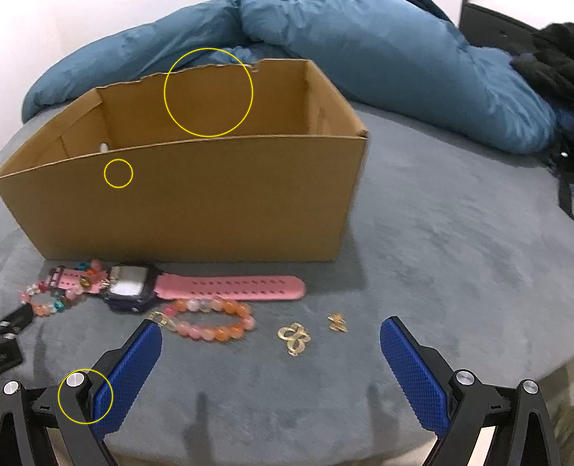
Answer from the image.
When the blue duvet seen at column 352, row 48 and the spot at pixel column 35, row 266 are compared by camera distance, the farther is the blue duvet seen at column 352, row 48.
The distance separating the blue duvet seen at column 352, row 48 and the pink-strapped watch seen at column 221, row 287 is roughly 0.409 m.
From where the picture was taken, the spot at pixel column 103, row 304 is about 0.170 m away.
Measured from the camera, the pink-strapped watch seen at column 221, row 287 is 0.185 m away.
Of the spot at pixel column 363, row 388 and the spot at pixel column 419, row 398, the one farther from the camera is the spot at pixel column 363, row 388.
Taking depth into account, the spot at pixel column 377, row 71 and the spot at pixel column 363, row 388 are 0.433 m apart.
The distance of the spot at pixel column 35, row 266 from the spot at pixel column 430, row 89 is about 0.577 m.
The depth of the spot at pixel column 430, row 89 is 0.341 m.
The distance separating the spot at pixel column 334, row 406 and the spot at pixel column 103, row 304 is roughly 0.183 m.
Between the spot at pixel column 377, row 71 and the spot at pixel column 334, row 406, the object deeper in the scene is the spot at pixel column 377, row 71.
